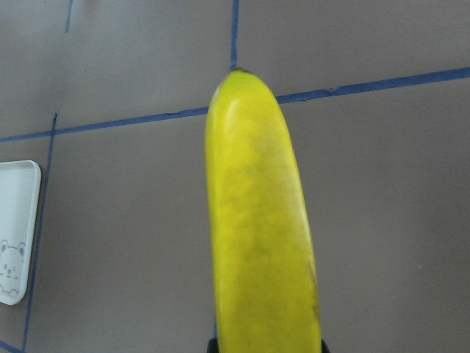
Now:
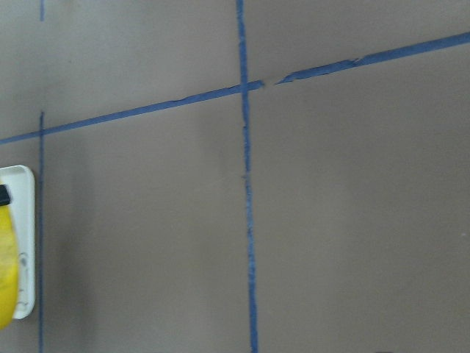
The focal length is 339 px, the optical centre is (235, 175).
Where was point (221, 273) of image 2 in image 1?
[192, 279]
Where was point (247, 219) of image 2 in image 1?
hidden
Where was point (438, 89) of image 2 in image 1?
[401, 122]
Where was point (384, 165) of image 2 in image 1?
[347, 189]
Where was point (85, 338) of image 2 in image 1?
[65, 329]
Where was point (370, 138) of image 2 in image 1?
[337, 163]
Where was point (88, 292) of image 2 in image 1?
[73, 285]
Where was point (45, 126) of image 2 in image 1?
[56, 127]
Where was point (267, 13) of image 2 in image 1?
[258, 41]
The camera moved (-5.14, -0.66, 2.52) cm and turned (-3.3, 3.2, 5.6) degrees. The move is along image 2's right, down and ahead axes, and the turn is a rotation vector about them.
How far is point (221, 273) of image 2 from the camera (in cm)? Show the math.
Same point in image 1: (192, 279)
Lens distortion: small
With the camera's turn undone = (192, 279) rotated by (3.3, -3.2, -5.6) degrees = (183, 263)
Parallax in x = 183 - 221 = -38 px
Pixels from centre = 183 - 235 = -52 px
Depth = (focal length × move right - pixels from centre × move ahead) / parallax = (339 × (-5.14) - (-52) × 2.52) / (-38) = (-1742.46 - (-131.04)) / (-38) = -1611.42 / (-38) = 42.4 cm
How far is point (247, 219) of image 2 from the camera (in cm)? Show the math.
Same point in image 1: hidden, so can't triangulate
Estimated depth ≈ 40.6 cm
